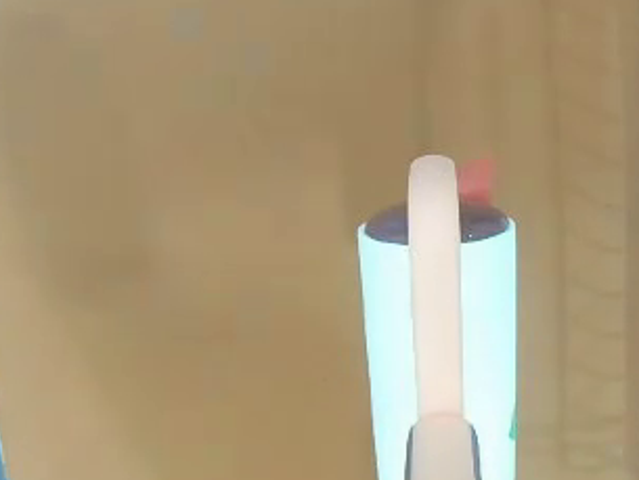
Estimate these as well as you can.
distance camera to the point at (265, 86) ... 38 cm
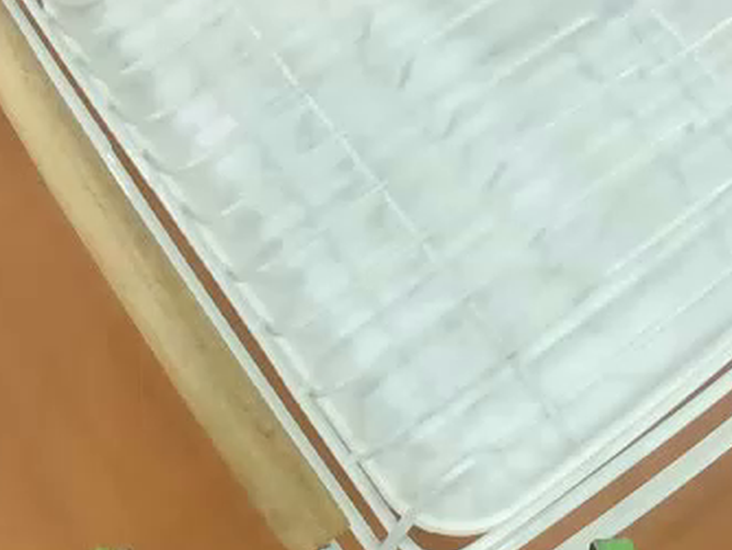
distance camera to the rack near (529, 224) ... 29 cm
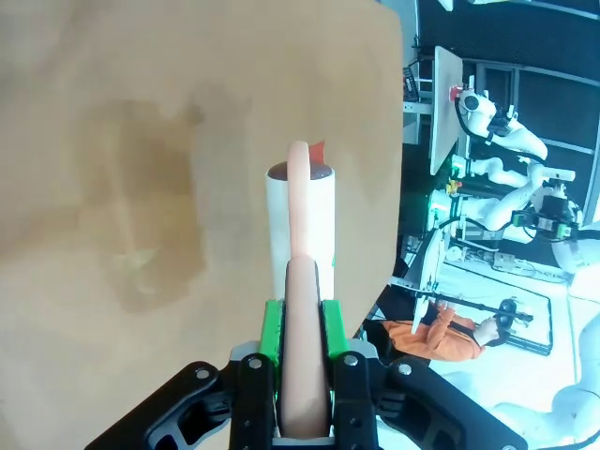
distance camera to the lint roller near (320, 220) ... 19 cm
